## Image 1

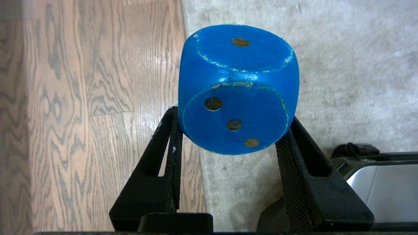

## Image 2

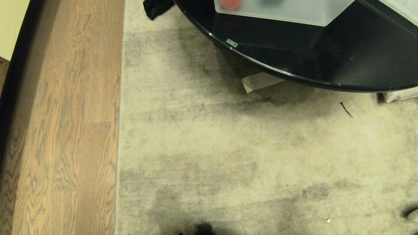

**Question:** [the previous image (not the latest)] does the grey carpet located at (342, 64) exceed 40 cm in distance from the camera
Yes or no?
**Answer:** Yes

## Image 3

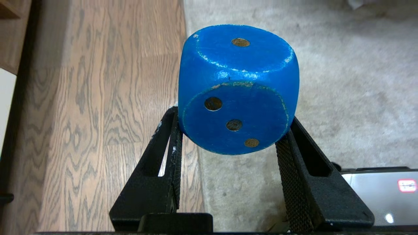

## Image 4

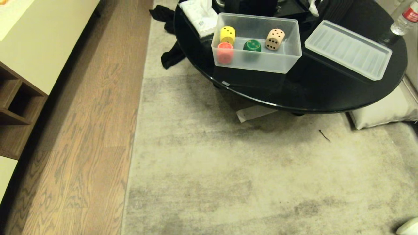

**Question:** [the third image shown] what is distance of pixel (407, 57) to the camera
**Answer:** Roughly 69.4 cm

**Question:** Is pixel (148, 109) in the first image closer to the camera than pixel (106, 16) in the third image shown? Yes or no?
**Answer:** Yes

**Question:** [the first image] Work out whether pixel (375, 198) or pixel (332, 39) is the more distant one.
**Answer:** Pixel (332, 39)

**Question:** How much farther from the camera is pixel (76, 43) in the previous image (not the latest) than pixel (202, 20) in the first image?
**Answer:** 17.4 cm

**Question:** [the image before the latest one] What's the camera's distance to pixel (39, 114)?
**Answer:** Roughly 69.5 cm

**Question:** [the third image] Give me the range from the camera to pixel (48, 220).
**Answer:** Roughly 62.4 cm

